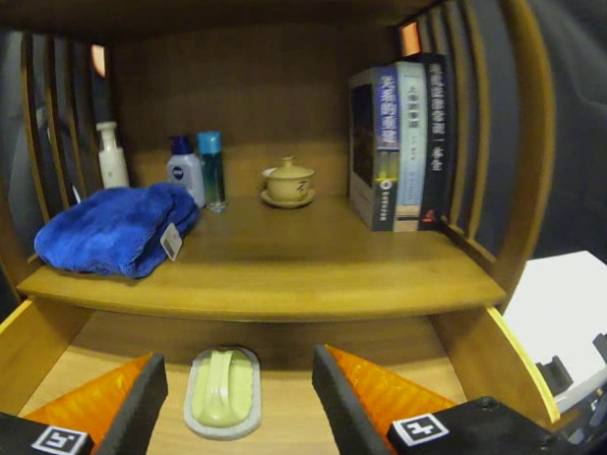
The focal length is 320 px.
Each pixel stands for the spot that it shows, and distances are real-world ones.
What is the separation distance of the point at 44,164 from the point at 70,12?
26.2 cm

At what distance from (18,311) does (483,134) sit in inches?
23.74

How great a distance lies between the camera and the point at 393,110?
383mm

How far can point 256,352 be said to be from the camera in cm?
36.6

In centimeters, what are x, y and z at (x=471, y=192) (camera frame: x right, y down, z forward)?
(21.9, -5.0, 37.2)

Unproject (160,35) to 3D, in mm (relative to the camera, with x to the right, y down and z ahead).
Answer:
(-250, -431, 471)

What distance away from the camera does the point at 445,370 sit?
1.106ft

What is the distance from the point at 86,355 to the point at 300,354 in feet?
0.921

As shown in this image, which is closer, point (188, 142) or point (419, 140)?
point (419, 140)

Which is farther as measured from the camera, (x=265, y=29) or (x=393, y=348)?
(x=265, y=29)

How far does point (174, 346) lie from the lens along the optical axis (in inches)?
14.35

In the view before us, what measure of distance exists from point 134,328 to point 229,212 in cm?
26.6

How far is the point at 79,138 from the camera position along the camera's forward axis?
1.332 ft

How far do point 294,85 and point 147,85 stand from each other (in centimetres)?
28.6

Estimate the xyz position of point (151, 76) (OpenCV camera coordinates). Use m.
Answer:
(-0.275, -0.341, 0.507)

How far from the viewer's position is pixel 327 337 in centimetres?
40.2

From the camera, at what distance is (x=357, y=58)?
1.707 feet

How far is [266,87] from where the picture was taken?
1.768 feet

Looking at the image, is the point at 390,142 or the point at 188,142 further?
the point at 188,142

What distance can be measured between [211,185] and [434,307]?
1.335 feet

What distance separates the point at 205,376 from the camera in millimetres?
302
